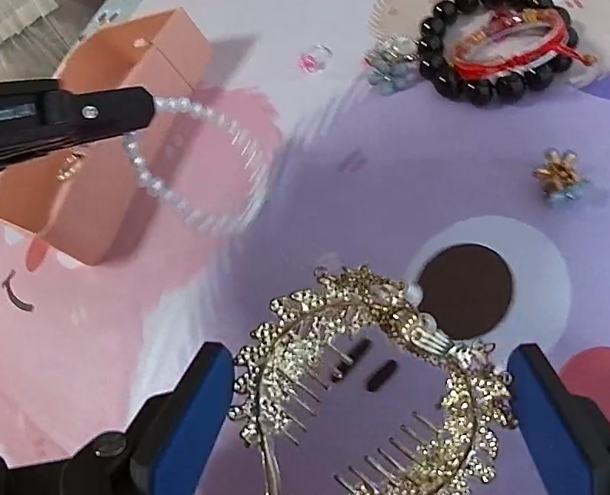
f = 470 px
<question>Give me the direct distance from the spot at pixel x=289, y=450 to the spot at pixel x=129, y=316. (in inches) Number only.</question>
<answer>4.8</answer>
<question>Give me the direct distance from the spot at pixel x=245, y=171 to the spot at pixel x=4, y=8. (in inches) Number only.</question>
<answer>57.2</answer>
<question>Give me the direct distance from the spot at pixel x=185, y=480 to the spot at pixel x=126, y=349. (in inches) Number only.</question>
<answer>6.7</answer>
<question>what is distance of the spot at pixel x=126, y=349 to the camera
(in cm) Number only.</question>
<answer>24.0</answer>
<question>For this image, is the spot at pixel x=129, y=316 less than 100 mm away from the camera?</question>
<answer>no</answer>
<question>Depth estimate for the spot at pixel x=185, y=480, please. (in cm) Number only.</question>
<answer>8.7</answer>
